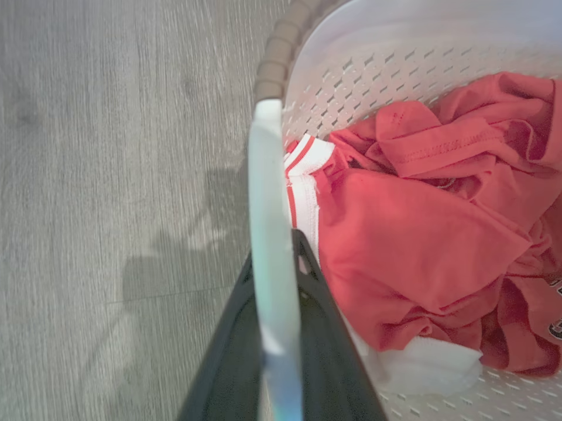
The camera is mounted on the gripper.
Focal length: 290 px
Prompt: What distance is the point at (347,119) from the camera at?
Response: Estimated at 18.8 centimeters.

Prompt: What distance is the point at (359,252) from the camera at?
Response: Estimated at 17.5 centimeters.

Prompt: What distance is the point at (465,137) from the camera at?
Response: Estimated at 16.8 centimeters.

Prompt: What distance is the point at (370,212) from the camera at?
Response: Estimated at 17.5 centimeters.

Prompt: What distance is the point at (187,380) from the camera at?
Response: Estimated at 24.2 centimeters.

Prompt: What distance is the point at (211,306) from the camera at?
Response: Estimated at 24.7 centimeters.

